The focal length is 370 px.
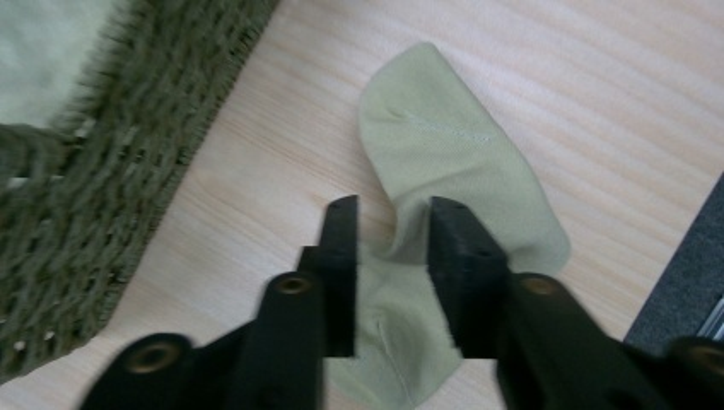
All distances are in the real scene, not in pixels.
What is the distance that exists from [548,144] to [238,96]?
134 millimetres

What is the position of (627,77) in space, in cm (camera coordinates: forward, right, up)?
(15.2, 11.1, 5.3)

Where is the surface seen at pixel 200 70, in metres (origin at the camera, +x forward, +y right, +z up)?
(0.132, -0.057, 0.048)

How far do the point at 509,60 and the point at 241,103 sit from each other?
0.115 meters

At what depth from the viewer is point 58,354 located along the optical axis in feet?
0.475

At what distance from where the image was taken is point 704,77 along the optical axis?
0.151 metres

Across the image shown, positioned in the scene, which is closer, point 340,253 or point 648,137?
point 340,253

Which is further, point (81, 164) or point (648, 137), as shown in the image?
point (648, 137)

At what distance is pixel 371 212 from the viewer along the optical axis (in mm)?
160

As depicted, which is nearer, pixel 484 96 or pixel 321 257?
pixel 321 257

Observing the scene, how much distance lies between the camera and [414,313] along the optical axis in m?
0.154

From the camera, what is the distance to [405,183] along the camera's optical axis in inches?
5.27

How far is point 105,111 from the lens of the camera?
102mm

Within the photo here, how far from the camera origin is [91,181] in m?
0.112

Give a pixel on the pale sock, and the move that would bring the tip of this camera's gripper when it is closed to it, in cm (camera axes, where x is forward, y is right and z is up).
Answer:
[444,171], offset (1.9, 2.1, 2.0)

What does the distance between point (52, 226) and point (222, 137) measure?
0.235 feet

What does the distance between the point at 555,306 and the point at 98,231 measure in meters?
0.142

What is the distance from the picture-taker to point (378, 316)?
15.2 cm
